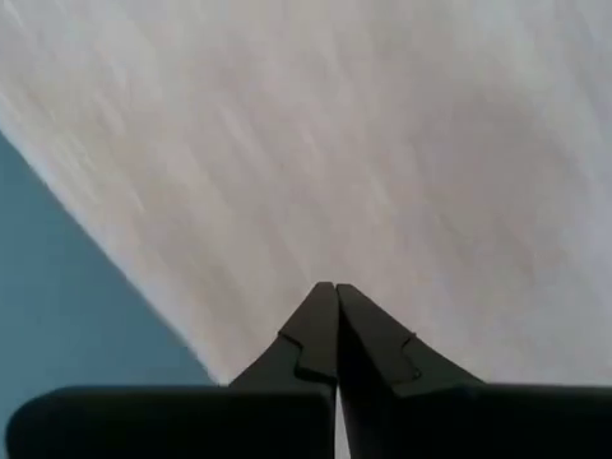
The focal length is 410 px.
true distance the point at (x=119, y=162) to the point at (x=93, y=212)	2.1 centimeters
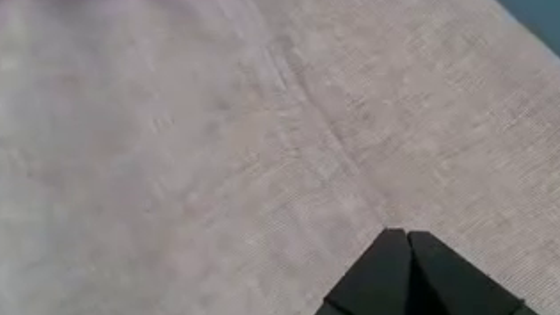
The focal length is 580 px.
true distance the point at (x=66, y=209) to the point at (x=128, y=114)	4.8 centimeters
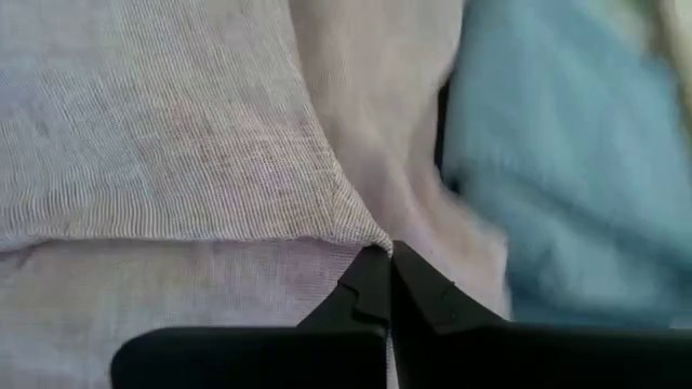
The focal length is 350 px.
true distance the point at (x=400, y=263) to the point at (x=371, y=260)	0.7 centimeters
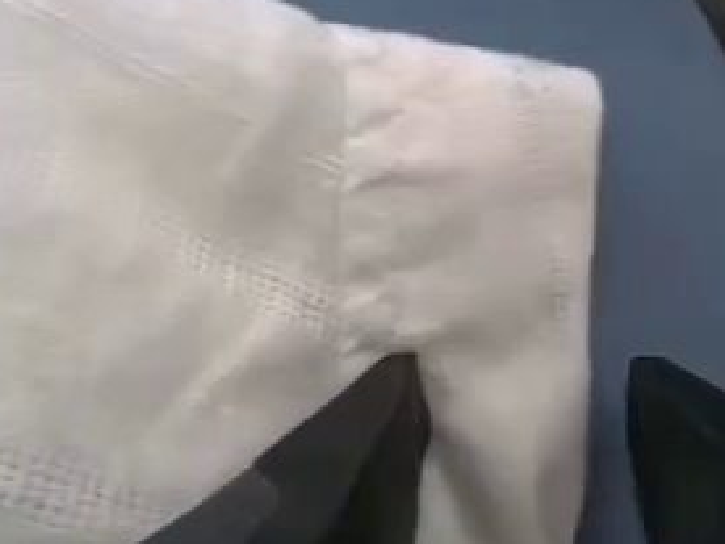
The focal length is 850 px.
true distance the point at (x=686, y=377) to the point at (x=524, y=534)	2.9 centimeters
